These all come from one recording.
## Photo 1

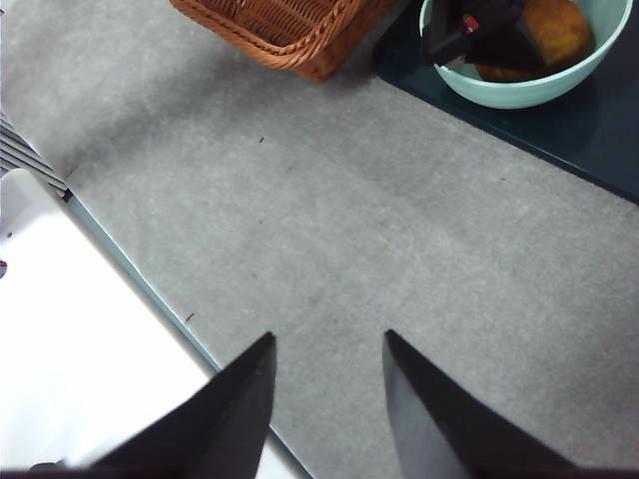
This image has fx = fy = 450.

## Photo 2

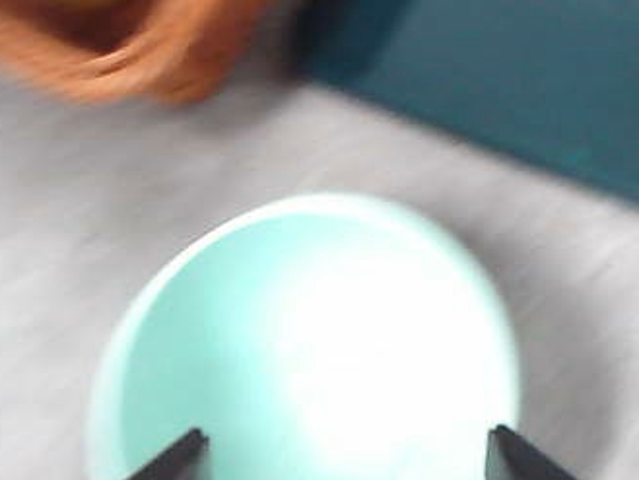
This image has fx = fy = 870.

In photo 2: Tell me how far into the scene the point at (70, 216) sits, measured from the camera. 36.0 centimetres
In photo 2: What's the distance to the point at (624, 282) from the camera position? 27.4 centimetres
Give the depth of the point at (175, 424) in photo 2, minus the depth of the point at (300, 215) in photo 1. -7.3 centimetres
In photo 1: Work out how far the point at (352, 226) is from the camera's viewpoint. 32.6 centimetres
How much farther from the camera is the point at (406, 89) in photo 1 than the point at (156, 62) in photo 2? 5.1 centimetres
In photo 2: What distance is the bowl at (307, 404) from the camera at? 29.5 centimetres
